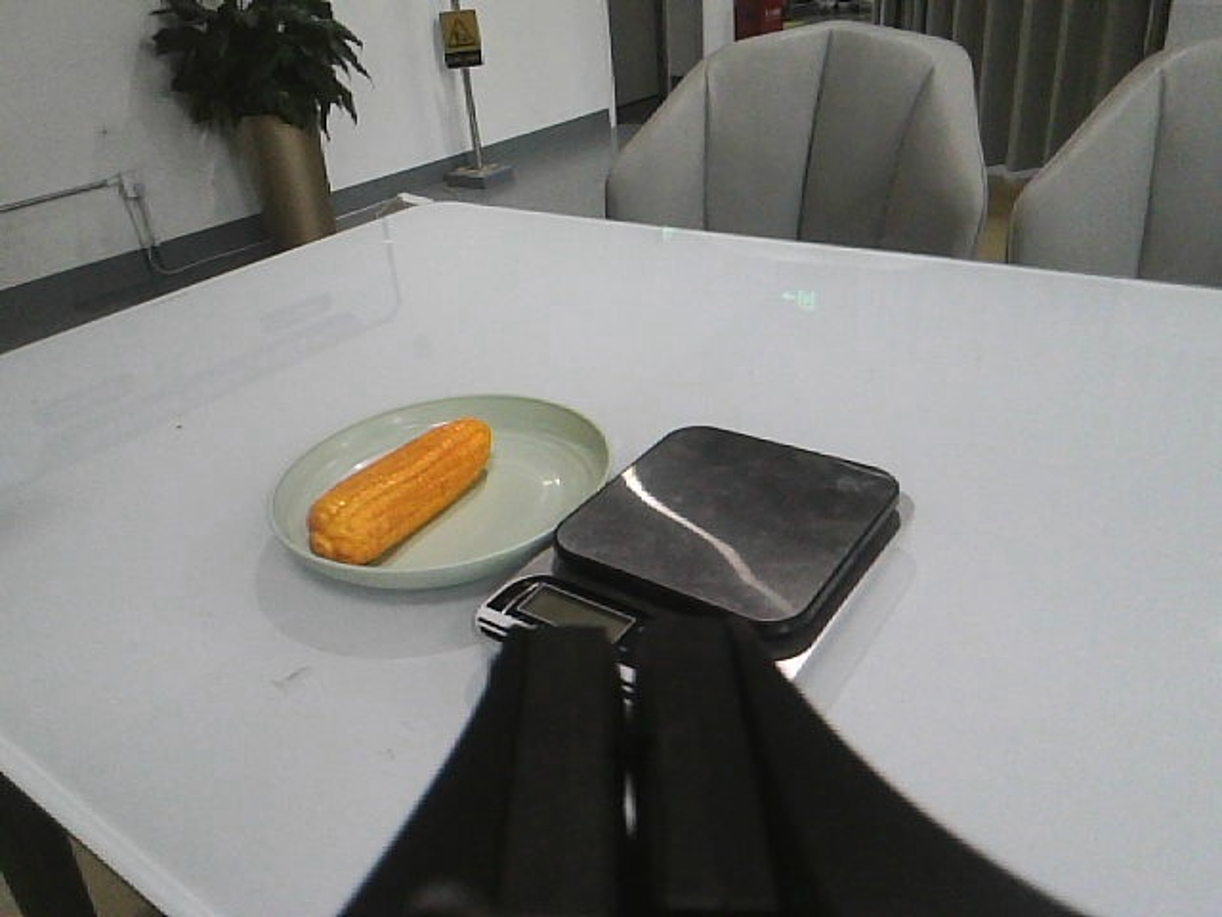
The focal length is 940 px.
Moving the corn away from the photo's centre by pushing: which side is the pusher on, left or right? Right.
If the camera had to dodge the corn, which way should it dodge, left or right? Right.
